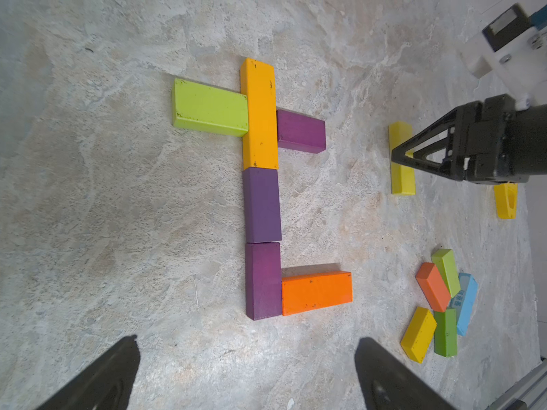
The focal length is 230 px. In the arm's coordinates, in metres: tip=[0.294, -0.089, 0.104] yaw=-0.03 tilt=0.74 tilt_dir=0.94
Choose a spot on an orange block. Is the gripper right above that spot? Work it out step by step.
Orange block: at (318, 291)
Going straight down, the gripper lands at: (193, 299)
Gap right in the picture ≈ 0.114 m
Gap up in the picture ≈ -0.002 m
Picture right, in the arm's axes = (cos(yaw), sin(yaw)) = (cos(-0.03), sin(-0.03)) = (1.000, -0.030)
Picture up, in the arm's axes = (-sin(yaw), cos(yaw)) = (0.030, 1.000)
Move = gap right × picture right + gap up × picture up = 0.114 × (1.000, -0.030) + (-0.002) × (0.030, 1.000) = (0.114, -0.005) m
Goal = tip + move = (0.294, -0.089) + (0.114, -0.005) = (0.408, -0.094) m
Distance to move = √(0.114² + (-0.005)²) = 0.114 m
Lined up (within 0.02 m)? 0.114 ≥ 0.02, so no
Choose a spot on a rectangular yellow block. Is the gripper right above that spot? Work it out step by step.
Rectangular yellow block: at (256, 73)
Going straight down, the gripper lands at: (193, 299)
Gap right in the picture ≈ 0.046 m
Gap up in the picture ≈ 0.178 m
Picture right, in the arm's axes = (cos(yaw), sin(yaw)) = (cos(-0.03), sin(-0.03)) = (1.000, -0.030)
Picture up, in the arm's axes = (-sin(yaw), cos(yaw)) = (0.030, 1.000)
Move = gap right × picture right + gap up × picture up = 0.046 × (1.000, -0.030) + 0.178 × (0.030, 1.000) = (0.051, 0.177) m
Goal = tip + move = (0.294, -0.089) + (0.051, 0.177) = (0.345, 0.088) m
Distance to move = √(0.051² + 0.177²) = 0.184 m
Lined up (within 0.02 m)? 0.184 ≥ 0.02, so no
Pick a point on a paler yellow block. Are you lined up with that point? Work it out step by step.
Paler yellow block: at (402, 174)
Going straight down, the gripper lands at: (193, 299)
Gap right in the picture ≈ 0.258 m
Gap up in the picture ≈ 0.122 m
Picture right, in the arm's axes = (cos(yaw), sin(yaw)) = (cos(-0.03), sin(-0.03)) = (1.000, -0.030)
Picture up, in the arm's axes = (-sin(yaw), cos(yaw)) = (0.030, 1.000)
Move = gap right × picture right + gap up × picture up = 0.258 × (1.000, -0.030) + 0.122 × (0.030, 1.000) = (0.262, 0.114) m
Goal = tip + move = (0.294, -0.089) + (0.262, 0.114) = (0.556, 0.025) m
Distance to move = √(0.262² + 0.114²) = 0.286 m
Lined up (within 0.02 m)? 0.286 ≥ 0.02, so no
